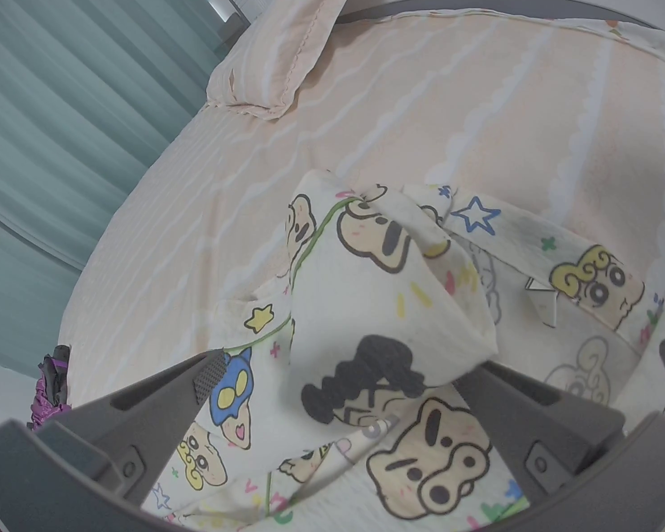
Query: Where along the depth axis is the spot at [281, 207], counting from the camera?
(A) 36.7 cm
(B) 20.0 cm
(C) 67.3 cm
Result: (B)
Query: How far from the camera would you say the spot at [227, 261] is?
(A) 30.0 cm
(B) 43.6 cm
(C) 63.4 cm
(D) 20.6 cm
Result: (D)
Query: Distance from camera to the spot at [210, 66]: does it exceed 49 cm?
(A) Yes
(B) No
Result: (A)
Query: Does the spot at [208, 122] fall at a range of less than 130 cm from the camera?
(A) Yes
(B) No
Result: (A)
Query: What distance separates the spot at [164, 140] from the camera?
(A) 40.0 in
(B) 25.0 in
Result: (A)
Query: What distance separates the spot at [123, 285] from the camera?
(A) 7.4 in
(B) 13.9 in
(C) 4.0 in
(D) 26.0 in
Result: (B)
